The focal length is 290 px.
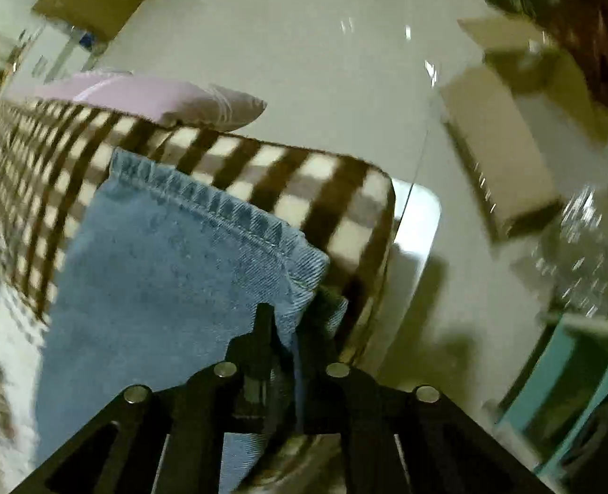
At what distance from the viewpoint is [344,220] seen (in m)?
0.12

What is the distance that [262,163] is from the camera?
14.1 cm

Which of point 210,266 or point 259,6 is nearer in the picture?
point 210,266

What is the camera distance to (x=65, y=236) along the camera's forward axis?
16.6cm

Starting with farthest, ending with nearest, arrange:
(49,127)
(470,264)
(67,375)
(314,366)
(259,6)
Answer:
(259,6) > (470,264) > (49,127) > (67,375) > (314,366)

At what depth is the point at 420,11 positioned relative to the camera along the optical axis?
0.58 meters

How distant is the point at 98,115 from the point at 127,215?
12.8cm

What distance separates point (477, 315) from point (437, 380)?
0.488 feet

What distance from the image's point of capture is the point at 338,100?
2.021 feet

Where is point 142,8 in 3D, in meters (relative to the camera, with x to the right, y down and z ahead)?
(-0.819, -1.261, 0.942)

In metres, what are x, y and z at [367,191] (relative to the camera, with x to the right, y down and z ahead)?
(0.029, -0.025, 0.128)

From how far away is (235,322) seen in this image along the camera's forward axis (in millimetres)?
113

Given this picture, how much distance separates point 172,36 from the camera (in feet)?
2.67

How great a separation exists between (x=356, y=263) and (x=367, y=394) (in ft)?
0.22

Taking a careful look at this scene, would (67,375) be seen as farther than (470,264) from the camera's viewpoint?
No

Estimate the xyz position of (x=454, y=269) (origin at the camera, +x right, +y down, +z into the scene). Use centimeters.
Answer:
(29.5, 4.5, 51.0)

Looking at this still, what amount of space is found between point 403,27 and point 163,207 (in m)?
0.83

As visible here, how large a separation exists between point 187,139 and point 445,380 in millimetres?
584

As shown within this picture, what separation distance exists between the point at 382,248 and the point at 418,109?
0.58m

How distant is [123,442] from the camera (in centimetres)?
4.3

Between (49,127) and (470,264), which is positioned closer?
(49,127)

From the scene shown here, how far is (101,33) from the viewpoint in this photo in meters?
0.99

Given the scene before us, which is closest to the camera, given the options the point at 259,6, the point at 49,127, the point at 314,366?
the point at 314,366
